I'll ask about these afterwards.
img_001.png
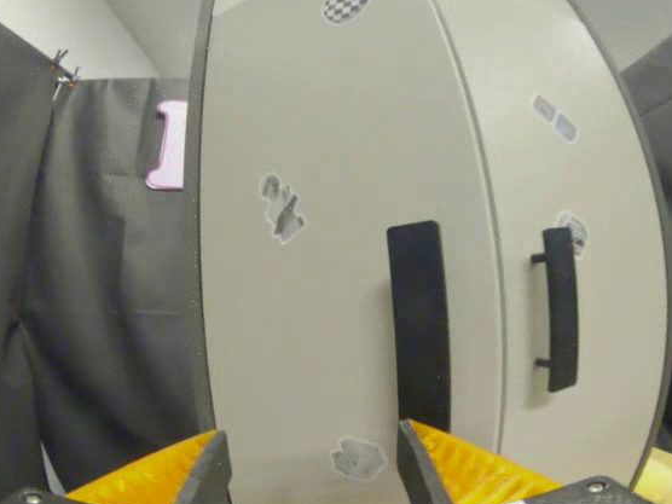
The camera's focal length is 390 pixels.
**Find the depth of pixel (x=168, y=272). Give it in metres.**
0.851 metres

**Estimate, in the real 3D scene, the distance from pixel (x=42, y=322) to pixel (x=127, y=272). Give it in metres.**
0.276 metres

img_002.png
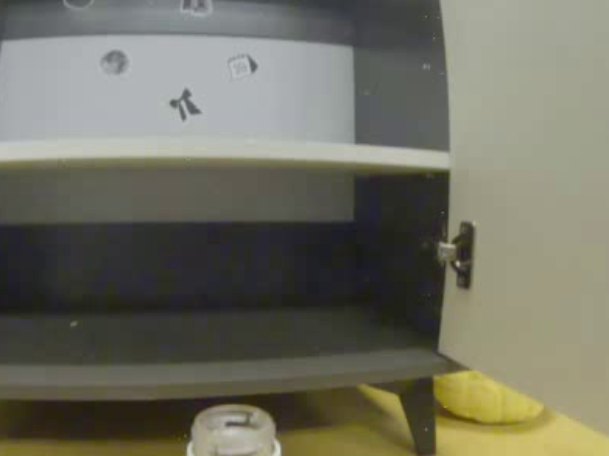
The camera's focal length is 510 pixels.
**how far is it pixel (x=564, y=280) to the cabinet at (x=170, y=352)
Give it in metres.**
0.330 metres

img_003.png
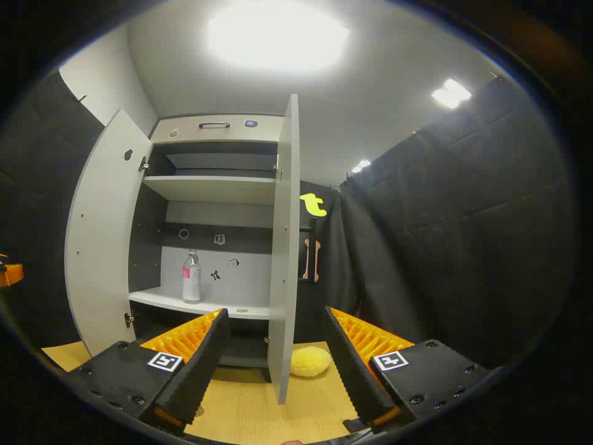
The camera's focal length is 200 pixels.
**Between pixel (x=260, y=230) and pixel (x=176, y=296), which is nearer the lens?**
Pixel (x=176, y=296)

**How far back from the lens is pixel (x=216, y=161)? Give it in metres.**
0.714 metres

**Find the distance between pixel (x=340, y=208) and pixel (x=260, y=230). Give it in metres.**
0.883 metres

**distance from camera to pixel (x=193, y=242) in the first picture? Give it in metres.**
0.359 metres

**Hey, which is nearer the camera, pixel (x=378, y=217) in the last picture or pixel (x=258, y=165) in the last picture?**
Pixel (x=258, y=165) in the last picture

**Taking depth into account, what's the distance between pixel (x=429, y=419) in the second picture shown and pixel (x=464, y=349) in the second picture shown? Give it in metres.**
0.109 metres

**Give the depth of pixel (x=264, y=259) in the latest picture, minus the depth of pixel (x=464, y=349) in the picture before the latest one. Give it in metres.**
0.401 metres

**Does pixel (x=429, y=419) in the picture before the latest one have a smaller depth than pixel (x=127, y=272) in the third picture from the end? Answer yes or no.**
Yes

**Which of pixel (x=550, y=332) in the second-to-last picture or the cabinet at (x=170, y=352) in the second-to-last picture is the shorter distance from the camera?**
Pixel (x=550, y=332) in the second-to-last picture

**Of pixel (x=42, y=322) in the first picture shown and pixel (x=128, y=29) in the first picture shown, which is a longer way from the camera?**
Pixel (x=128, y=29) in the first picture shown

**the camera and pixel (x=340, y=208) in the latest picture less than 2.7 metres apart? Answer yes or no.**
Yes

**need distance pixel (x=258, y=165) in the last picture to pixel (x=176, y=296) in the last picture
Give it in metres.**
0.671 metres

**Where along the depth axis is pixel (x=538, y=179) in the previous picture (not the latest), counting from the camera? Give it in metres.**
0.340 metres

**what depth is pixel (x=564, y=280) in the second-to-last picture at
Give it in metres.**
0.310 metres

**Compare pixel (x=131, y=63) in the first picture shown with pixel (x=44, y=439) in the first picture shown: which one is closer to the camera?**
Pixel (x=44, y=439) in the first picture shown

